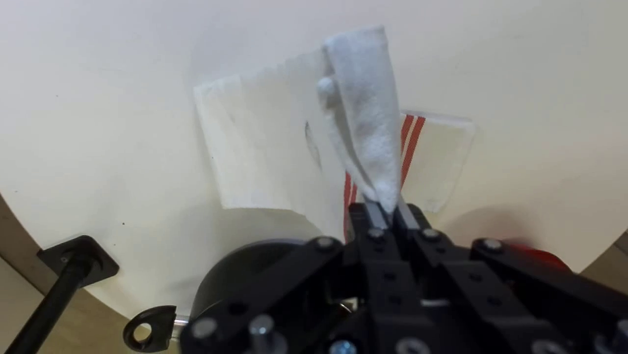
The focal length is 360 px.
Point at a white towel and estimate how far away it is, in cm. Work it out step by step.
Position in the image: (356, 87)
Endpoints: (346, 32), (377, 200)
Apparent span = sqrt((377 - 346)^2 + (200 - 32)^2) = 171 px
Physical span: about 7.4 cm
Depth = focal length * physical span / apparent span = 360 * 7.4 / 171 = 15.6 cm
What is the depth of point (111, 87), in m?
0.401
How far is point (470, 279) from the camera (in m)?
0.097
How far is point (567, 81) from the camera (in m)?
0.433
